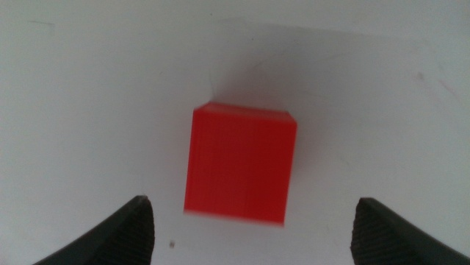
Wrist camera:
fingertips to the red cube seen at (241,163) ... 4.7cm.
